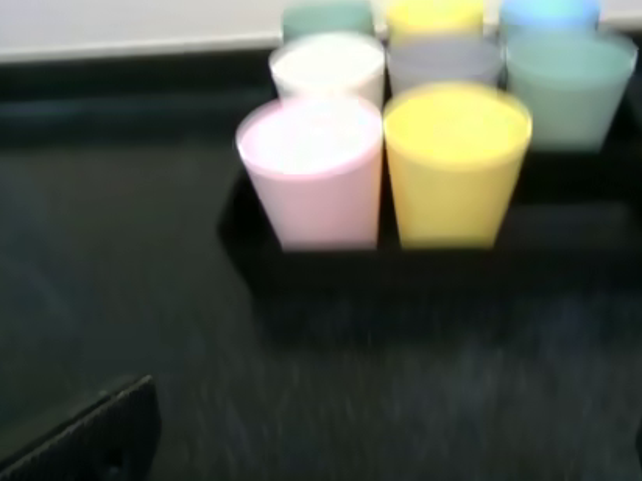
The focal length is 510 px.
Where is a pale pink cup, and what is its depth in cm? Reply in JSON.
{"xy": [312, 136], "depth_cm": 28.0}
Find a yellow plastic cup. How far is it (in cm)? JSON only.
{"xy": [457, 125], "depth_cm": 27.7}
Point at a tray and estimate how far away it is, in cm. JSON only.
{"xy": [603, 226], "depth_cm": 32.1}
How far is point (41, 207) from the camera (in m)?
0.382
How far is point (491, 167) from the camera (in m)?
0.243
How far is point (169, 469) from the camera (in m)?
0.228
